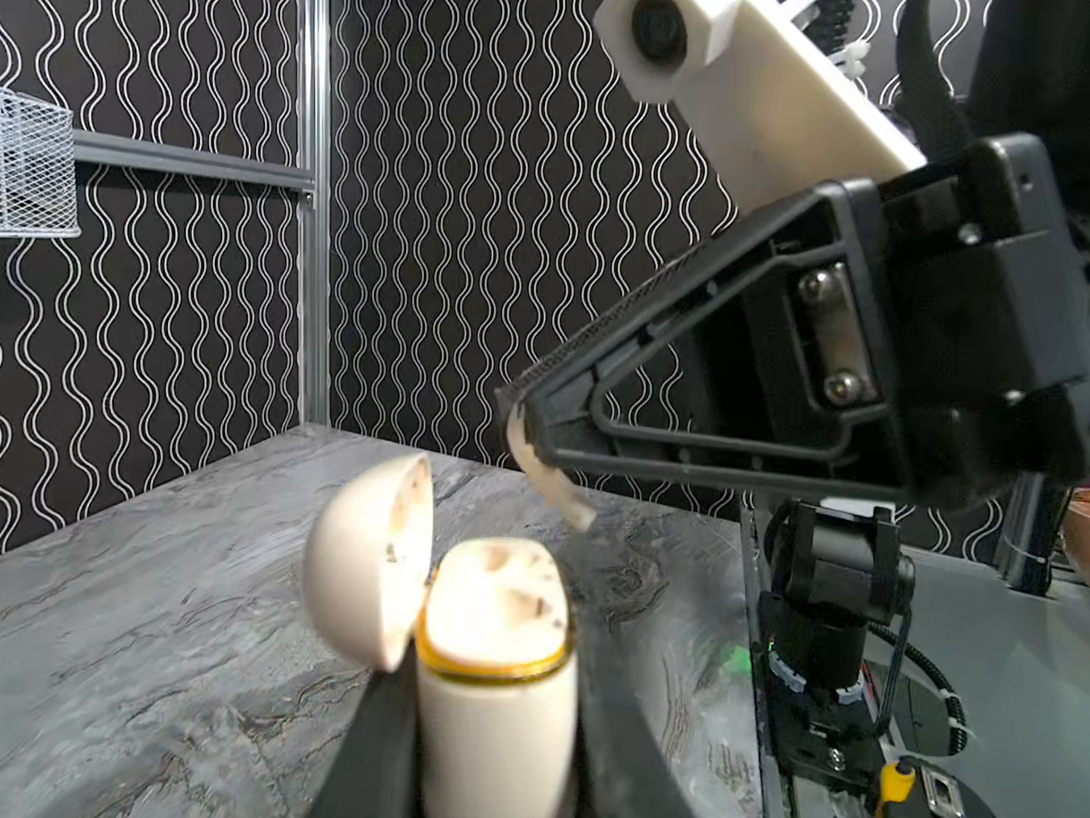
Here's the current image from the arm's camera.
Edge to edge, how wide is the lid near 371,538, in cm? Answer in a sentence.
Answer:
In reality, the lid near 371,538 is 2 centimeters wide.
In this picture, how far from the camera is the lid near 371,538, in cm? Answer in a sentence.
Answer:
The depth of the lid near 371,538 is 8 centimeters.
